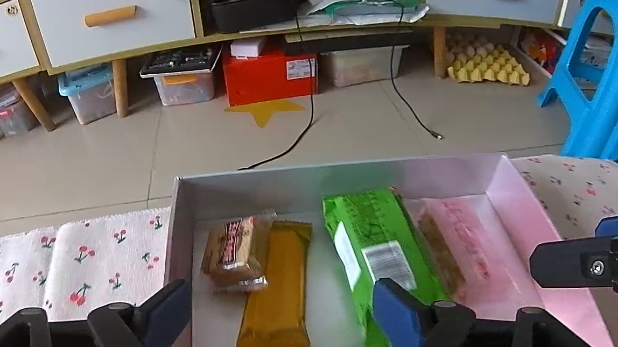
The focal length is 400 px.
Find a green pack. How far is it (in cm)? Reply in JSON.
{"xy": [373, 256], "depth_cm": 21.5}
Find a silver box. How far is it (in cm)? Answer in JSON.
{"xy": [339, 172], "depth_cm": 27.2}
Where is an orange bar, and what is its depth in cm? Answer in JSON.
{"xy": [279, 289], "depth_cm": 23.8}
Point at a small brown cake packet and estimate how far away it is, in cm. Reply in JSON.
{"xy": [237, 254], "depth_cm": 23.6}
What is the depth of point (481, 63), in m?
1.05
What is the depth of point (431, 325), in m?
0.10
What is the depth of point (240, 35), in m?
0.86
